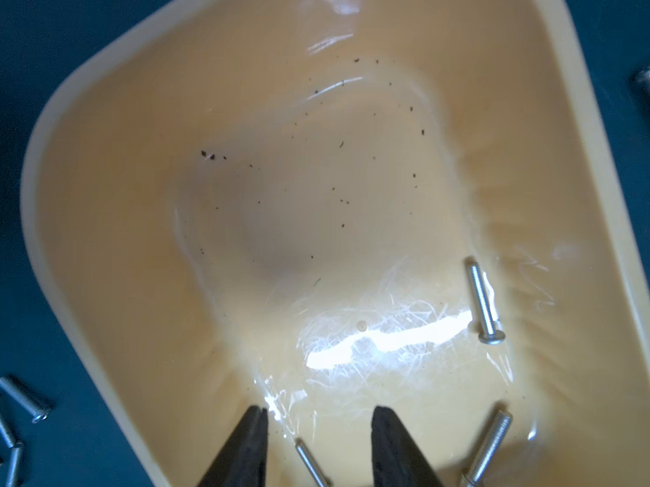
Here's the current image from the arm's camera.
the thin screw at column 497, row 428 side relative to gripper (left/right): Right.
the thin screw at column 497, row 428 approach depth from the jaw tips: 4 centimeters.
